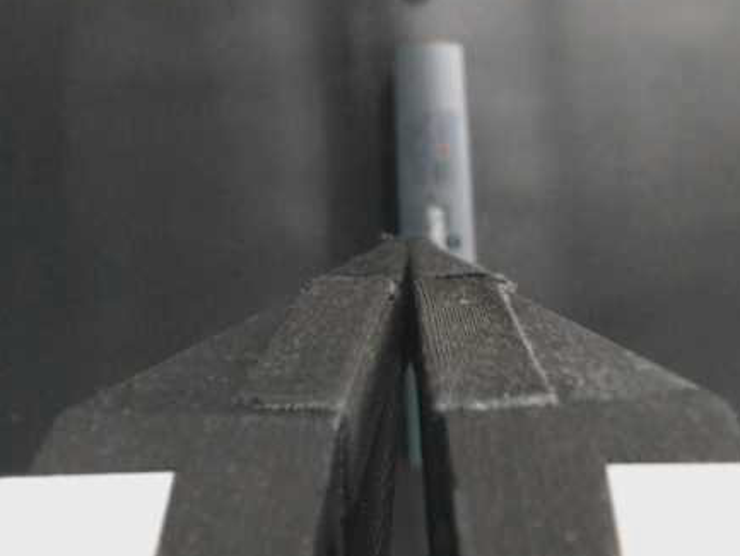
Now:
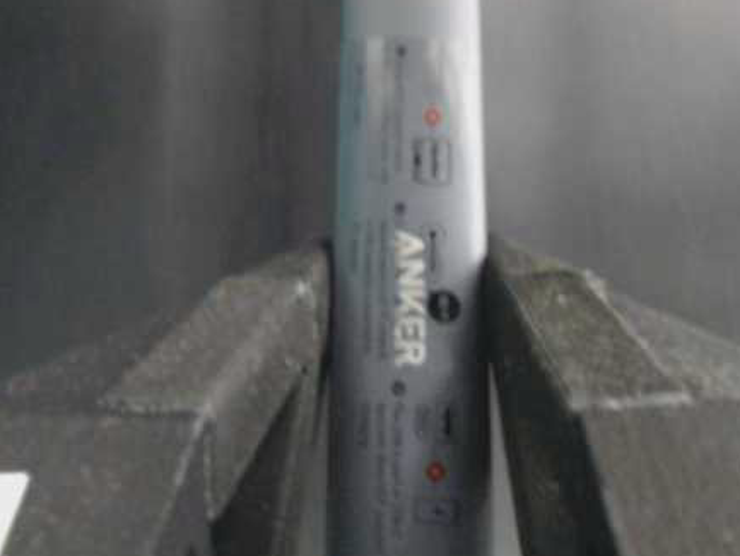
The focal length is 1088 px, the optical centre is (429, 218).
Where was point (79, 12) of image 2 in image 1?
[252, 114]
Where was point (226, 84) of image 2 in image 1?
[344, 148]
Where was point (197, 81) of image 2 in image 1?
[327, 148]
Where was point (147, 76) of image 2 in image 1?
[296, 148]
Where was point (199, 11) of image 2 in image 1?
[324, 106]
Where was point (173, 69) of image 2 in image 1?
[311, 142]
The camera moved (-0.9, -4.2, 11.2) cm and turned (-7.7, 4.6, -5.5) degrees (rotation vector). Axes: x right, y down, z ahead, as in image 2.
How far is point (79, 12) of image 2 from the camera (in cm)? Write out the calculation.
Match in image 1: (252, 114)
Lens distortion: small
Corrected for the turn = (252, 114) rotated by (7.7, -4.6, 5.5) degrees = (174, -61)
Disparity in x = 174 − 79 = 95 px
Pixels from centre = 174 − 429 = -255 px
Depth = (focal length × move right − pixels from centre × move ahead) ÷ disparity = (1088 × (-0.9) − (-255) × 11.2) ÷ 95 = (-979.2 − (-2856)) ÷ 95 = 1876.8 ÷ 95 = 19.8 cm
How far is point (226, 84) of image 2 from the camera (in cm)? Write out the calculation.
Match in image 1: (344, 148)
Lens distortion: small
Corrected for the turn = (344, 148) rotated by (7.7, -4.6, 5.5) degrees = (267, -15)
Disparity in y = -15 − 84 = -99 px
Pixels from centre = -15 − 218 = -233 px
Depth = (focal length × move down − pixels from centre × move ahead) ÷ disparity = (1088 × (-4.2) − (-233) × 11.2) ÷ (-99) = (-4569.6 − (-2609.6)) ÷ (-99) = -1960 ÷ (-99) = 19.8 cm
